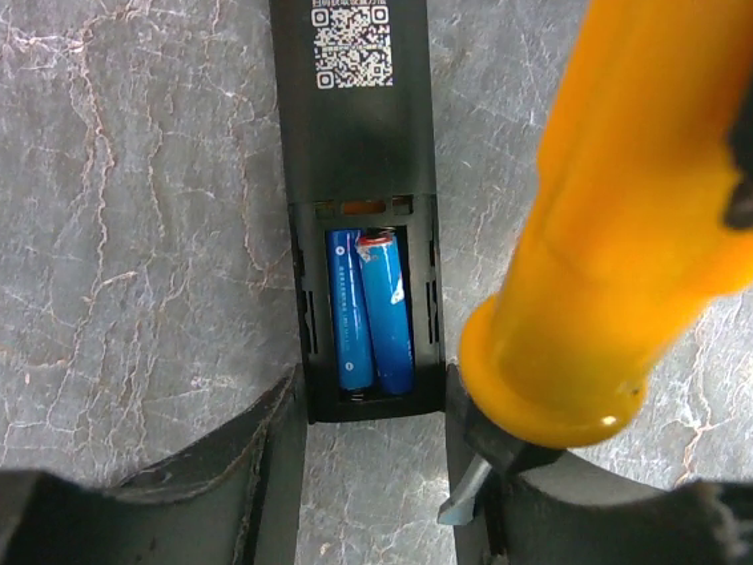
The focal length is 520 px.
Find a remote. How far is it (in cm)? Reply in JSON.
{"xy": [357, 153], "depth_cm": 13.1}
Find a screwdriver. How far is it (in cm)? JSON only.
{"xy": [643, 233], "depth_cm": 4.2}
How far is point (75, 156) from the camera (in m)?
0.14
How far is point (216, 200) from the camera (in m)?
0.14
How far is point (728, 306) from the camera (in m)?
0.15
